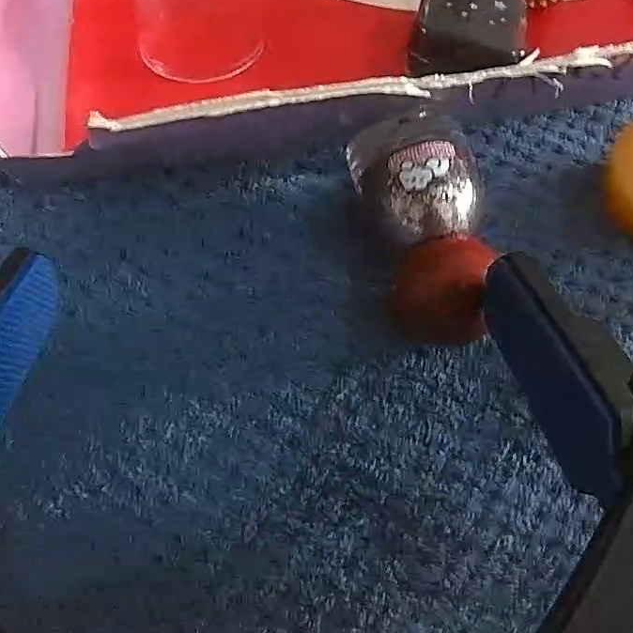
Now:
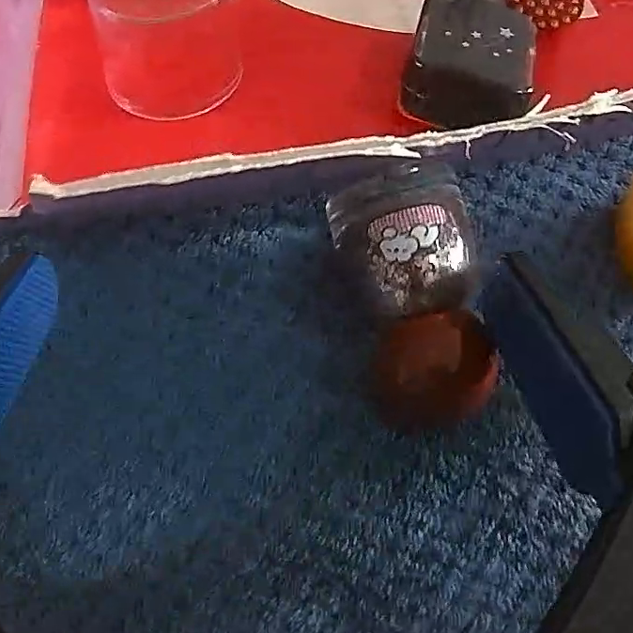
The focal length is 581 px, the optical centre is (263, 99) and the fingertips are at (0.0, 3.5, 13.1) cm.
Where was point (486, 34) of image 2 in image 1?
[483, 5]
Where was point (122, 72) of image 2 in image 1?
[156, 41]
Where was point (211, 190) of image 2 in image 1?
[247, 131]
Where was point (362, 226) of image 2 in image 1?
[381, 163]
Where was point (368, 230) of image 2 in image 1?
[387, 164]
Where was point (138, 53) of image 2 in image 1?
[171, 21]
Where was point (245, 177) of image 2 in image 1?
[279, 115]
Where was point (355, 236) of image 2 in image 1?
[374, 177]
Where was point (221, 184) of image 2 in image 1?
[257, 123]
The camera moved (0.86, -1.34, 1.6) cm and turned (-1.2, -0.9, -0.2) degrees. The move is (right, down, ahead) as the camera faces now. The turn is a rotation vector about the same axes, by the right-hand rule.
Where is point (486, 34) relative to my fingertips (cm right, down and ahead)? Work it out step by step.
In image 1: (483, 5)
Lens distortion: large, but it has little effect on this depth
With the camera's turn undone = (483, 5) rotated by (1.2, 0.9, 0.2) degrees = (495, -7)
Parallax in y = -7 - 34 = -41 px
Pixels from centre = -7 - 99 = -106 px
Depth = (focal length * move down - pixels from centre * move ahead) / parallax = (581 * (-1.34) - (-106) * 1.6) / (-41) = (-778.54 - (-169.6)) / (-41) = -608.94 / (-41) = 14.9 cm
Right of the camera ~ 6.1 cm
Down from the camera ~ -1.8 cm
Offset = (right, down, depth) - fingertips = (6.1, -1.8, 14.9) - (0.0, 3.5, 13.1) = (6.1, -5.3, 1.8) cm
Between the fingers? no
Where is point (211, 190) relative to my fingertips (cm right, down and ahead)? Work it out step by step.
In image 1: (247, 131)
Lens distortion: small
With the camera's turn undone = (247, 131) rotated by (1.2, 0.9, 0.2) degrees = (256, 119)
Parallax in y = 119 - 190 = -71 px
Pixels from centre = 119 - 99 = 20 px
Depth = (focal length * move down - pixels from centre * move ahead) / parallax = (581 * (-1.34) - 20 * 1.6) / (-71) = (-778.54 - 32) / (-71) = -810.54 / (-71) = 11.4 cm
Right of the camera = (x - centre x) * depth / focal length = (211 - 263) * 11.4 / 581 = -1.0 cm
Down from the camera = (y - centre y) * depth / focal length = (190 - 99) * 11.4 / 581 = 1.8 cm
Offset = (right, down, depth) - fingertips = (-1.0, 1.8, 11.4) - (0.0, 3.5, 13.1) = (-1.0, -1.7, -1.7) cm
Between the fingers? no
